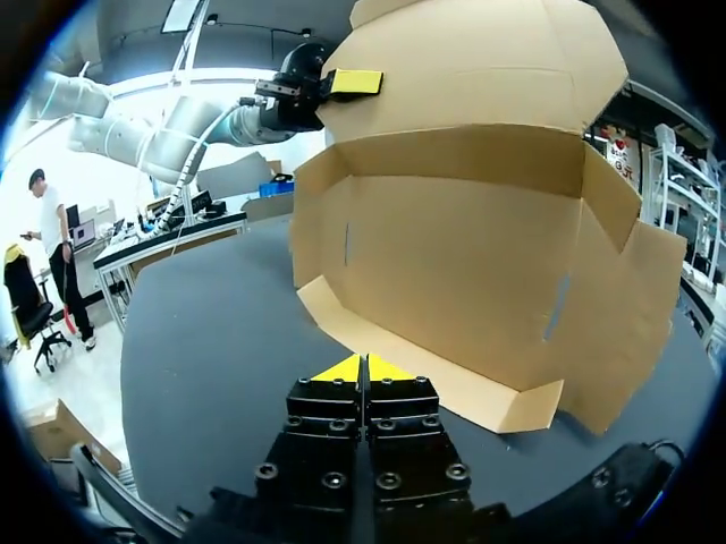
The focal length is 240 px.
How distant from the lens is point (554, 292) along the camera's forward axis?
11.2 centimetres

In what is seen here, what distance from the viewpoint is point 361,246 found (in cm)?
22.5

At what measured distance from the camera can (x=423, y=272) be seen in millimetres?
183

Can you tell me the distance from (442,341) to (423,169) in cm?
13.6

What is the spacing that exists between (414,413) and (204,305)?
0.986ft

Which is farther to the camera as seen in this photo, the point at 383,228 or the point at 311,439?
the point at 383,228

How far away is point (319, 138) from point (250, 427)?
12.780ft

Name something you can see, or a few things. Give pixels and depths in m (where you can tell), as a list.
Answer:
- box [477,251]: 0.148 m
- lid [477,68]

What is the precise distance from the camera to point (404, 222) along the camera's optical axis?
18.7cm

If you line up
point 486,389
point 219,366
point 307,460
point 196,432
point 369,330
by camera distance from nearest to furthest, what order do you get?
point 307,460
point 196,432
point 486,389
point 219,366
point 369,330

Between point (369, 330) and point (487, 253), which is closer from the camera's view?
point (487, 253)

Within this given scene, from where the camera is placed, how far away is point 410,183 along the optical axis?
0.584ft

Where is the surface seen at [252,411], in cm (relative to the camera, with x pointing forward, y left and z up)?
(13.5, 8.0, -9.9)

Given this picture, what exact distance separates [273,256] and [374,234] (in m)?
0.29

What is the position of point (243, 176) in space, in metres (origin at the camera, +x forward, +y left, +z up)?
(2.569, 1.543, 1.219)

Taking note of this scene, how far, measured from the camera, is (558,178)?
9.7 centimetres

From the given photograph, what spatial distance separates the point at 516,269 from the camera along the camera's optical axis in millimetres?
130

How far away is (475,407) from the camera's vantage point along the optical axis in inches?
5.34
